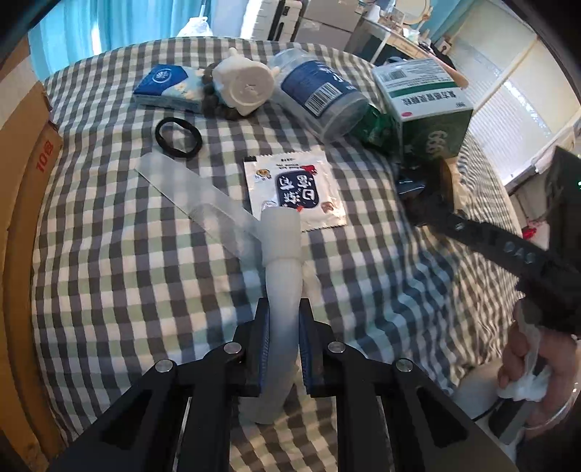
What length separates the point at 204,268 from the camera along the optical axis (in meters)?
0.126

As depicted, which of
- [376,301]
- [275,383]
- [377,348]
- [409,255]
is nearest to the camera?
[275,383]

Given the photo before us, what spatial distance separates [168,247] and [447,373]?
0.848 feet

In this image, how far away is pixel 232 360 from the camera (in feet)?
0.228

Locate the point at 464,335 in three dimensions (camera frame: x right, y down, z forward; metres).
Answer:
(0.191, 0.091, 0.162)

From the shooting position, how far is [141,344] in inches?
3.98

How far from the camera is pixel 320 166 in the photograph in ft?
0.547

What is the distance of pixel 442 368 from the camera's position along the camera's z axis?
0.146 meters

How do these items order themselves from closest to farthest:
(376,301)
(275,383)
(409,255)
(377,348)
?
(275,383) → (377,348) → (376,301) → (409,255)

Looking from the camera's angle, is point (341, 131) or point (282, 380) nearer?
point (282, 380)

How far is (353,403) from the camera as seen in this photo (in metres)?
0.048

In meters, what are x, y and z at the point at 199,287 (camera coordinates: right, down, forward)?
(-0.048, 0.023, 0.122)

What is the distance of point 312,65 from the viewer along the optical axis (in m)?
0.140

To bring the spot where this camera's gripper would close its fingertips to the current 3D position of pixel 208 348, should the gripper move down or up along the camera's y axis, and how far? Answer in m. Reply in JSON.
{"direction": "down", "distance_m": 0.021}

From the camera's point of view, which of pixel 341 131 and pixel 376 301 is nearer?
pixel 376 301

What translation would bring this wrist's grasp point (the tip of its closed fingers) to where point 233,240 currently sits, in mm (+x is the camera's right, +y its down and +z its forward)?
(-30, -39, 5)

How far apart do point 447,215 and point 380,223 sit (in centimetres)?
5.7

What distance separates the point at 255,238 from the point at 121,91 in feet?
0.709

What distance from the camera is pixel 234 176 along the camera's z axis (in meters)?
0.150

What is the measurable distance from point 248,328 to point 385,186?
16.8 cm

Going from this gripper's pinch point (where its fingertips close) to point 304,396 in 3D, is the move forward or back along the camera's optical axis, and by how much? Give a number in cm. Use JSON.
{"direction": "back", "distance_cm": 2.0}

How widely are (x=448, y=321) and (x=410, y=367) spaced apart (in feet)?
0.529

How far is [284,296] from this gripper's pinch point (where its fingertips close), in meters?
0.022

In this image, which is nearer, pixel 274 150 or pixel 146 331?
pixel 146 331

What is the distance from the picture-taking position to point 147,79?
13.4 cm

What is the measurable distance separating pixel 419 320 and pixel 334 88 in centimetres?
18.9

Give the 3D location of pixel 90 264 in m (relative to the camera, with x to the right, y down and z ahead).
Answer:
(-0.124, 0.011, 0.105)
